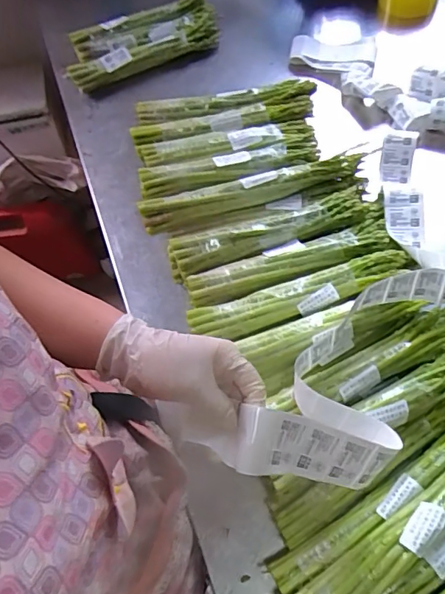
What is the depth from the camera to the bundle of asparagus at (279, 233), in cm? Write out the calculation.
Edges: (170, 263), (362, 198)
True size across the view ≈ 26.6 cm
Size in pixels = sqrt((362 - 170)^2 + (263 - 198)^2) = 203 px
Focal length ≈ 490 px
Distance from the camera = focal length * true size / size in pixels = 490 * 26.6 / 203 = 64.2 cm
